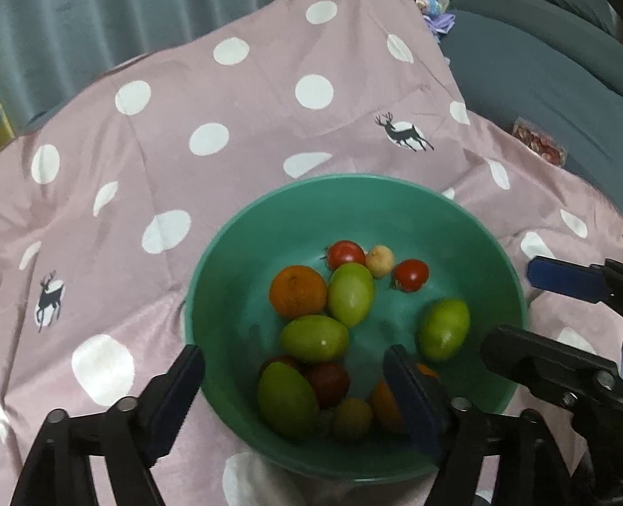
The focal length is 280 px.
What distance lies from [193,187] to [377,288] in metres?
0.276

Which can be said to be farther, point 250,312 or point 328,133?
point 328,133

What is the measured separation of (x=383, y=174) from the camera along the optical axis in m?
0.334

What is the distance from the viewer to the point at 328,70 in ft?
1.390

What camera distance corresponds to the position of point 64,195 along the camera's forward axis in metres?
0.339

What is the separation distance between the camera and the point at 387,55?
39.8cm

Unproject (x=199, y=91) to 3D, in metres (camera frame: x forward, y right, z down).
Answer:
(0.402, -0.193, -0.294)

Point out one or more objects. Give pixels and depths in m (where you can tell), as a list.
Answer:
- pink cloth (208,102): 0.410 m
- grey sofa (566,80)
- small pale fruit (380,260): 0.225 m
- green bowl (253,237): 0.201 m

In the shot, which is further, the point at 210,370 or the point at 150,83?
the point at 150,83

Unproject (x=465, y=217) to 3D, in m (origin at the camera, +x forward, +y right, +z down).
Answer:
(0.180, 0.113, -0.028)

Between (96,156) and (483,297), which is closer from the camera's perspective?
(483,297)

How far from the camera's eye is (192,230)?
0.295 meters

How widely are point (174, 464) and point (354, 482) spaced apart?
0.142 metres

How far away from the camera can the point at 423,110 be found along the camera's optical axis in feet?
1.405

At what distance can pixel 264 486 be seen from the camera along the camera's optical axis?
0.113 m

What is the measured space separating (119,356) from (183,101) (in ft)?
1.386

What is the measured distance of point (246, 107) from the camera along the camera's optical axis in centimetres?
42.5

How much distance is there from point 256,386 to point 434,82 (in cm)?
58.2
